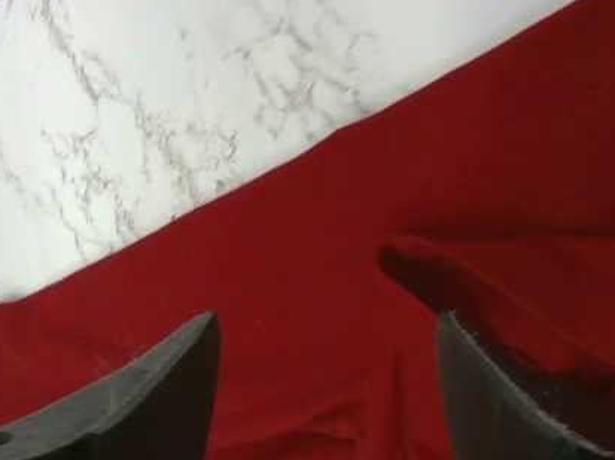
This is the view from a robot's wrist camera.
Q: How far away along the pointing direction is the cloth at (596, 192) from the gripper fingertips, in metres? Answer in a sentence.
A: Projected onto the approach axis, the distance from the fingertips to the cloth at (596, 192) comes to 0.060 m.
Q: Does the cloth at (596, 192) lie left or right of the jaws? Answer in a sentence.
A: Horizontally, the cloth at (596, 192) is offset from the gripper to the right.
